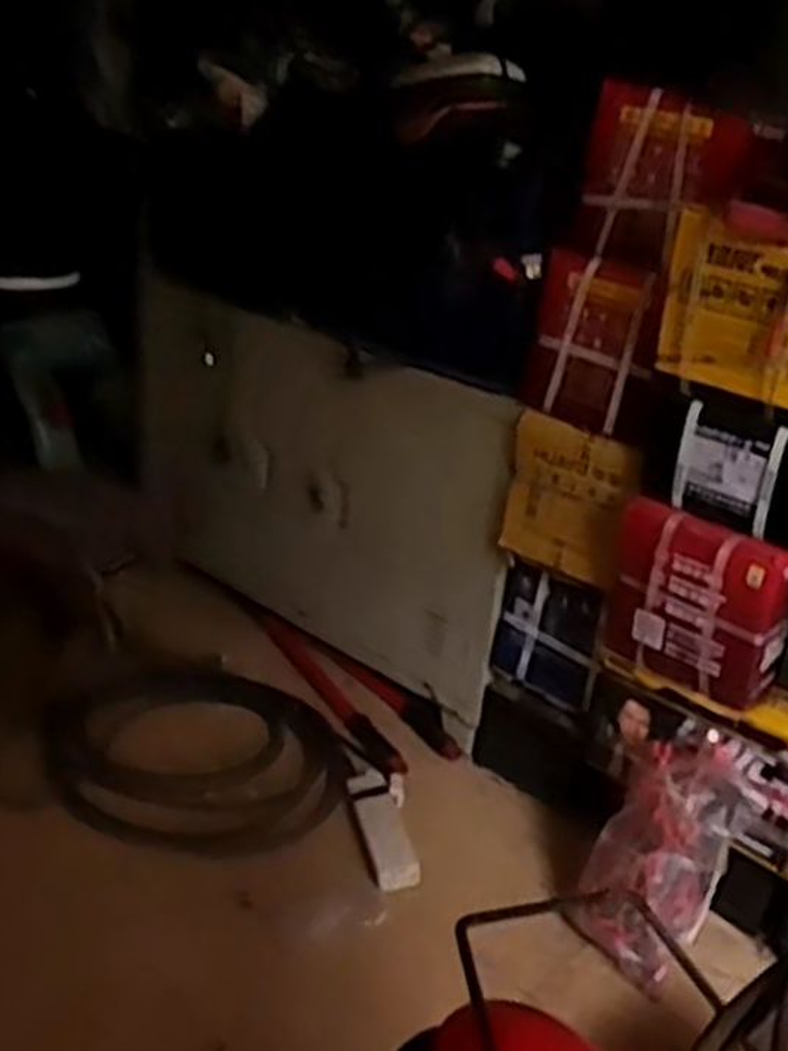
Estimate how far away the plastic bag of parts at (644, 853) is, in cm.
132.0
